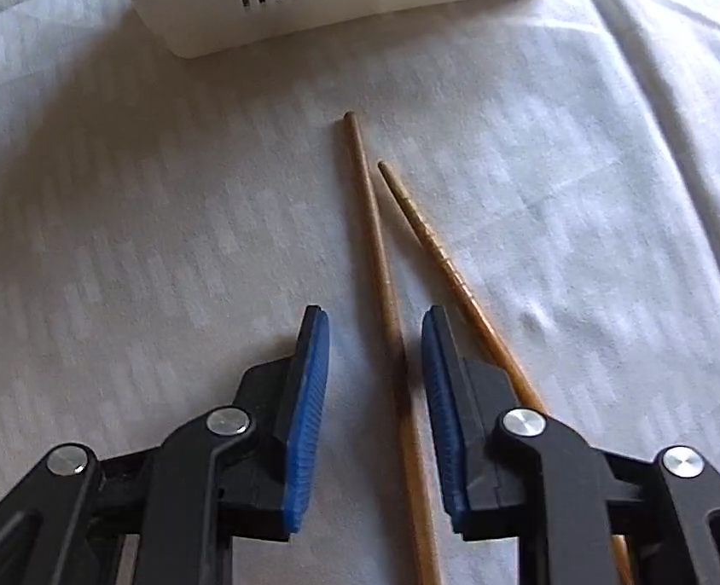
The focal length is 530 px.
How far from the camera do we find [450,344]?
0.106m

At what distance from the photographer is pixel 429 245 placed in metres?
0.133

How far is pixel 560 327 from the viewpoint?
0.133 metres

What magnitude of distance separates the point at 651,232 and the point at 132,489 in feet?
0.470

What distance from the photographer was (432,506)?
0.126 metres

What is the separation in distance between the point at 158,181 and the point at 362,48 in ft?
0.233

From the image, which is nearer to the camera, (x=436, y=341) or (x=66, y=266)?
(x=436, y=341)

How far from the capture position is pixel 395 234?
136 mm

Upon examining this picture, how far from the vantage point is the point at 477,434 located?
8.2cm

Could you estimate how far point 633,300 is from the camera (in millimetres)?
134

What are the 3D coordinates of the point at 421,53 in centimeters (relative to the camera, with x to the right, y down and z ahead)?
(1.8, -7.0, 14.2)

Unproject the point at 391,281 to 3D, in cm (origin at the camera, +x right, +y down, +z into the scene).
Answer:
(0.8, -0.3, 13.4)

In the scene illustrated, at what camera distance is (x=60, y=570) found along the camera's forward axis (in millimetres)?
53

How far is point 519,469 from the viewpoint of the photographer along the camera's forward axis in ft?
0.250

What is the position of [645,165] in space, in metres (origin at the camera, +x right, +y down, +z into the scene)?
(0.087, -0.036, 0.139)

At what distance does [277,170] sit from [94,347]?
0.234ft

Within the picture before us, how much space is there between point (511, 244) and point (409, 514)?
7.6 centimetres

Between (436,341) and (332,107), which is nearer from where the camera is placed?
(436,341)

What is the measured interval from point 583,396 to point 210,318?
100 millimetres

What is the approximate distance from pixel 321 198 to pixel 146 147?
0.178ft

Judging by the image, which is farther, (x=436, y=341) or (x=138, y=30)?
(x=138, y=30)
